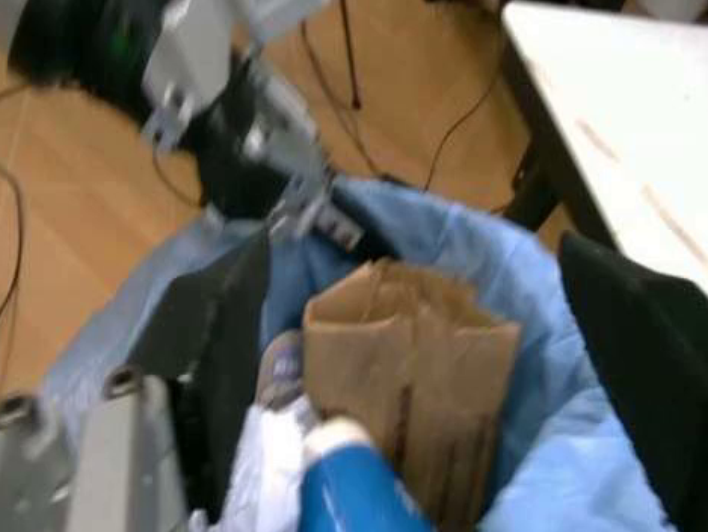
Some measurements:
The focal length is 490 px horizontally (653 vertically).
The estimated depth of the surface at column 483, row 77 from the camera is 1.92 meters.
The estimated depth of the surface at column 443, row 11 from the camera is 2.10 meters.
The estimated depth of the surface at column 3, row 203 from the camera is 1.26 meters.
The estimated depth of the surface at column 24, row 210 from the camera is 1.26 meters.
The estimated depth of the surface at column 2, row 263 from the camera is 1.18 meters.
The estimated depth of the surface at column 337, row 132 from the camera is 1.58 meters.
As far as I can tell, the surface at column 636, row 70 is 0.54 meters from the camera.
